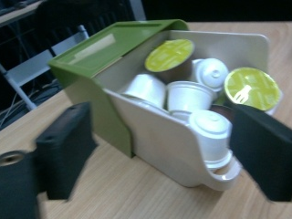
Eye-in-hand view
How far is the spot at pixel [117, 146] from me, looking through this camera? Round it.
Around 27 cm

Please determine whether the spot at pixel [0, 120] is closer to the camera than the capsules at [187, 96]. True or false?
False

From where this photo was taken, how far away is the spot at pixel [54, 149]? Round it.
Around 6 cm

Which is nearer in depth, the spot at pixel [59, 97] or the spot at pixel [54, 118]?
The spot at pixel [54, 118]

